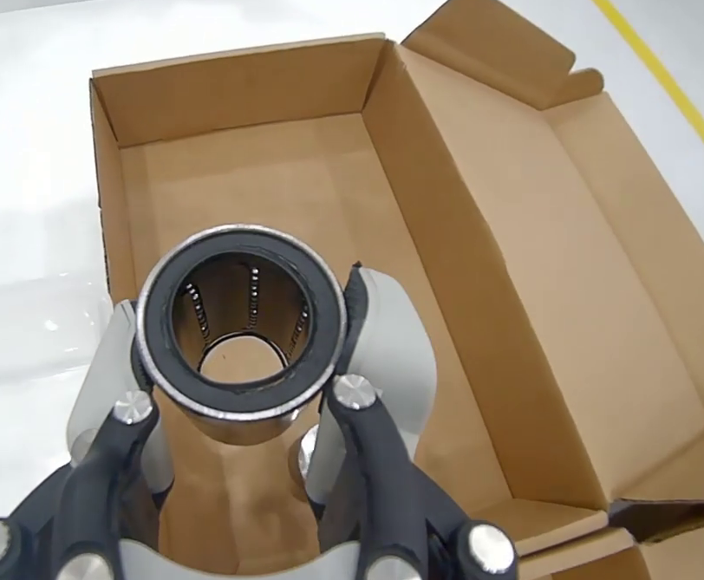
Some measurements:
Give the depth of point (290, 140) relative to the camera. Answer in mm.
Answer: 324 millimetres
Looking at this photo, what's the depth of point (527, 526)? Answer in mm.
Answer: 205 millimetres
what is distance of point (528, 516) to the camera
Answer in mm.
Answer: 219 millimetres
